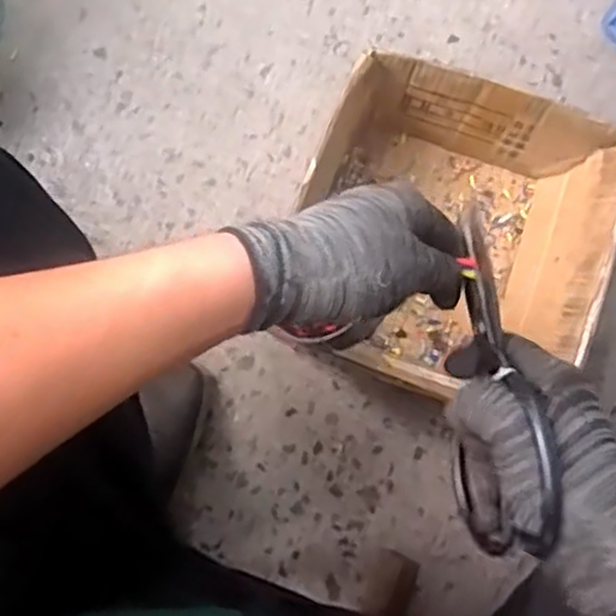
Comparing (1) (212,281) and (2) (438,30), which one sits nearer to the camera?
(1) (212,281)

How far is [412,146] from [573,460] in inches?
20.63

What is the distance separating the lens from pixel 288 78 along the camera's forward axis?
864mm

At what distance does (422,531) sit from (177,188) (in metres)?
0.45

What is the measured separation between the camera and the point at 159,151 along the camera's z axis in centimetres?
85.5

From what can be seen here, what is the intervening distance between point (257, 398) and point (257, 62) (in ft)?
1.27

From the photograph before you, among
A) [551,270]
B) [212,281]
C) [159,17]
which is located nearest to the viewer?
[212,281]

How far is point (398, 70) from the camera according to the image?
72.6cm

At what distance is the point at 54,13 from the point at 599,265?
0.67 meters

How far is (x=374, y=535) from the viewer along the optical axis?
0.82 m

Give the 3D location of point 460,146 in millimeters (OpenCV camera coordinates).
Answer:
(169, -180, 823)

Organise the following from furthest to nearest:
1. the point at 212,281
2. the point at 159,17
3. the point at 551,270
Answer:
the point at 159,17 → the point at 551,270 → the point at 212,281

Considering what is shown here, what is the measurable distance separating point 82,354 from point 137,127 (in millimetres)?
573

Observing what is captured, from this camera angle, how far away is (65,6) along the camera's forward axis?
0.86 m

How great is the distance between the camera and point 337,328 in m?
0.62

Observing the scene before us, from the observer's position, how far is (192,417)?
2.586 ft

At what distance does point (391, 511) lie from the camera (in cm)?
84.1

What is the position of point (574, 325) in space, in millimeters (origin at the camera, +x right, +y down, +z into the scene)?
(245, 13, 715)

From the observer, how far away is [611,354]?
2.758 ft

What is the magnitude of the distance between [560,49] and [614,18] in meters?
0.07

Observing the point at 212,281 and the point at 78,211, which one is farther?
the point at 78,211

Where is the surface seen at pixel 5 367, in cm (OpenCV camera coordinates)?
(-12.9, 2.4, 32.3)
